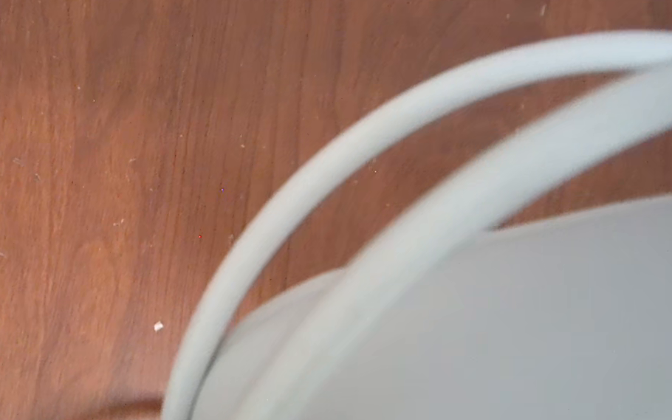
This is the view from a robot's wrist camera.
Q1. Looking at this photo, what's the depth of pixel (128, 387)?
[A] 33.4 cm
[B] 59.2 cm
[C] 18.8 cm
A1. [C] 18.8 cm

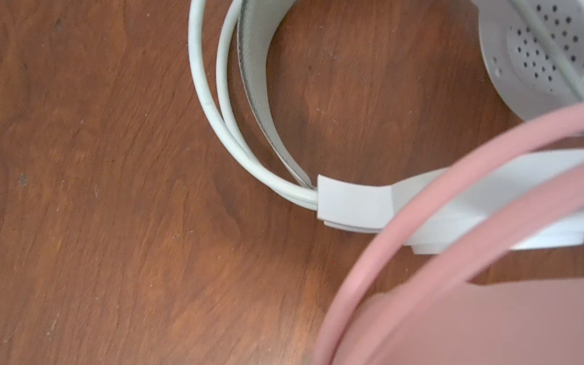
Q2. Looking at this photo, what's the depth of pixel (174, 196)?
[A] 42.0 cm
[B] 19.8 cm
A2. [B] 19.8 cm

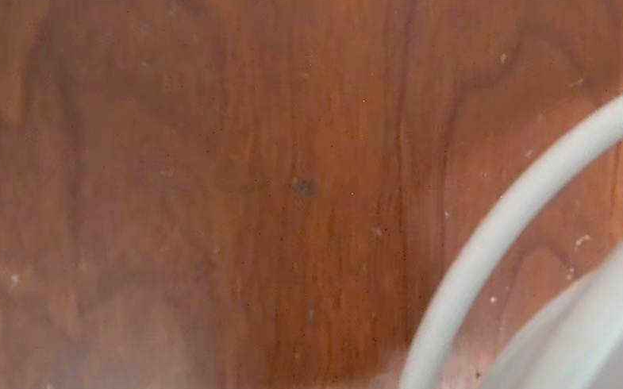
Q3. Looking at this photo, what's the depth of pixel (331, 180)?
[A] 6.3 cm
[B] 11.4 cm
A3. [B] 11.4 cm

